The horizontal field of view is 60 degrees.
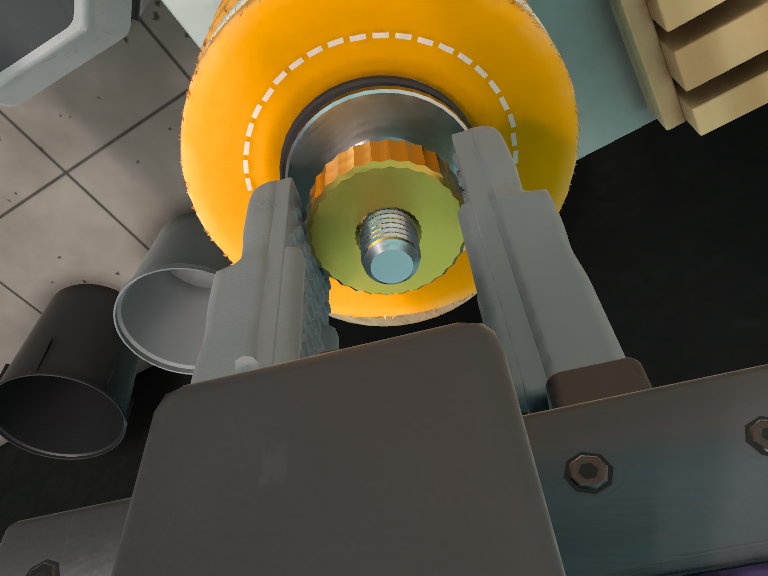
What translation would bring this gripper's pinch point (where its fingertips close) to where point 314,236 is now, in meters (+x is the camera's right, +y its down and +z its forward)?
(-0.016, 0.008, -0.012)

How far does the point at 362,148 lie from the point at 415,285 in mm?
34

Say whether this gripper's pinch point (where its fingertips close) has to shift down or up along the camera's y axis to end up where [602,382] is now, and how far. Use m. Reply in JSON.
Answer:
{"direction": "down", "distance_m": 0.031}

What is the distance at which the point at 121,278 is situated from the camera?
53.17 inches

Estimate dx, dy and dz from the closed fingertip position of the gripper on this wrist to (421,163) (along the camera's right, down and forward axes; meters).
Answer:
(0.007, -0.006, -0.020)

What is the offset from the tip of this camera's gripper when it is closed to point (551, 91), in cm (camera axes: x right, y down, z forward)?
(3.9, -2.7, 0.0)

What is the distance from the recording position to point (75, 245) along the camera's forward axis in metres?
1.29

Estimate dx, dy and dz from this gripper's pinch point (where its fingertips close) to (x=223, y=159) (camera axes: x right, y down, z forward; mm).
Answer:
(-40, -12, 7)

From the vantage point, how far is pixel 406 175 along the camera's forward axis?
0.450ft

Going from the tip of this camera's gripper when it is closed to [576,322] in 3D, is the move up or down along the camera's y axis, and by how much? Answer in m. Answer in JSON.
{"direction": "down", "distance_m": 0.024}

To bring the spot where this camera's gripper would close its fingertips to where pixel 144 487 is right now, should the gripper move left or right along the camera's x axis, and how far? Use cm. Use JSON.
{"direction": "left", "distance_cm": 1.9}

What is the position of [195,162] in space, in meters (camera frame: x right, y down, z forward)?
(-0.046, -0.031, 0.164)

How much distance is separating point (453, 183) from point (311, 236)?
1.29 inches

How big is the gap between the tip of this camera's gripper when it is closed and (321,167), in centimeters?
1.8

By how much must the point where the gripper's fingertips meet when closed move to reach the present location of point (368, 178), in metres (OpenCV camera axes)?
(-0.004, -0.003, -0.020)

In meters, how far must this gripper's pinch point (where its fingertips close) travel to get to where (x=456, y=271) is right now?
0.04

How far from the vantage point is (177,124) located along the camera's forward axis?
1.15m

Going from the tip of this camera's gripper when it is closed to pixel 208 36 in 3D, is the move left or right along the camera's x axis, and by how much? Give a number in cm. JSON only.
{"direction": "left", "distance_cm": 4.3}

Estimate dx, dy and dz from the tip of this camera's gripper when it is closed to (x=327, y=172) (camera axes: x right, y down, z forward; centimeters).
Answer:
(-1.3, -0.5, -1.5)

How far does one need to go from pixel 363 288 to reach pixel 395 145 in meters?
0.03
